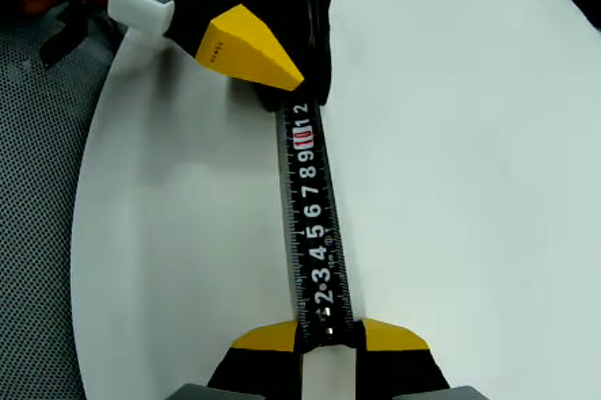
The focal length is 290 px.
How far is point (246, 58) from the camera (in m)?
0.118
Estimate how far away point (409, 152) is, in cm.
15.8
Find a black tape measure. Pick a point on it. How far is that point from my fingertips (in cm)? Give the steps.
Where the fingertips would meet: at (338, 307), depth ≈ 12.5 cm
Black tape measure: at (316, 259), depth ≈ 11.5 cm
Ahead = object depth - fingertip depth = 11.5 - 12.5 = -1.0 cm
Right of the fingertips ≈ -1.0 cm
Down from the fingertips ≈ -2.7 cm
Total distance = sqrt(ahead^2 + right^2 + down^2) = sqrt((-1.0)^2 + (-1.0)^2 + (-2.7)^2) = 3.0 cm
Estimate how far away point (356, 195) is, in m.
0.150
